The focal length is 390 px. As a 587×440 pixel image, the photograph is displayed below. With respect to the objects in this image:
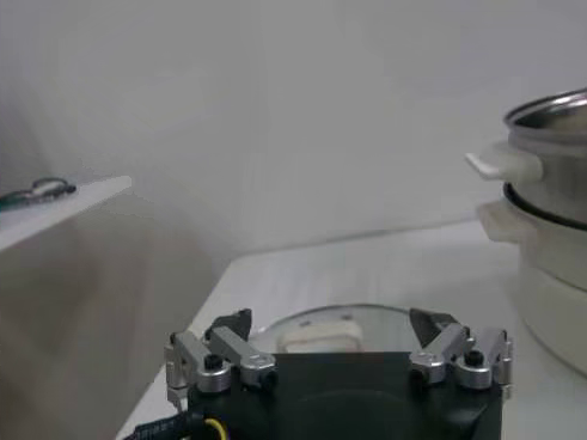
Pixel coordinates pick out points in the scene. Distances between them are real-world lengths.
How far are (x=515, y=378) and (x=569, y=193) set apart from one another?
0.178 meters

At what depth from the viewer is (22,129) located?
778 mm

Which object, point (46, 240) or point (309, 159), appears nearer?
point (309, 159)

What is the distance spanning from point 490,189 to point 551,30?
0.852ft

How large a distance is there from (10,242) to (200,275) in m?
0.413

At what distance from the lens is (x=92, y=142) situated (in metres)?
0.764

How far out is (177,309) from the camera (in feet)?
2.832

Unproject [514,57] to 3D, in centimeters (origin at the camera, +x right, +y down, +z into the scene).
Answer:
(35.0, -25.6, 60.4)

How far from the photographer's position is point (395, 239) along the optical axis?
695mm

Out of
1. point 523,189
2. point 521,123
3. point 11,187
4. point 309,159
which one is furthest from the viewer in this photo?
point 11,187

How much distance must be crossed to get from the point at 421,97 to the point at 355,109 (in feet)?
0.361

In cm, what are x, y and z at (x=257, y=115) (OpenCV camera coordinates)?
(-6.3, -18.4, 69.9)

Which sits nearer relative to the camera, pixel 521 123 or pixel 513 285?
pixel 521 123

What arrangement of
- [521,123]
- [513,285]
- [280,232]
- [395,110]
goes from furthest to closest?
1. [280,232]
2. [395,110]
3. [513,285]
4. [521,123]

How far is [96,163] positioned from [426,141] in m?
0.622

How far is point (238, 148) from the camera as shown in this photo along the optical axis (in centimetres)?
72.4

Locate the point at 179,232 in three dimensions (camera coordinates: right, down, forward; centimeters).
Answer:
(-22.7, 2.5, 80.0)

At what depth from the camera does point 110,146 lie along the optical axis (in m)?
0.761

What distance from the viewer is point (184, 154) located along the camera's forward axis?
0.744 metres

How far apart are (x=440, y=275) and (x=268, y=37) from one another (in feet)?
1.531

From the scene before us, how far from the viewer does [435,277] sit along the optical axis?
54.7cm

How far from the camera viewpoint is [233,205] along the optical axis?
2.499 feet

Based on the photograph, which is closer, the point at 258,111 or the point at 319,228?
the point at 258,111
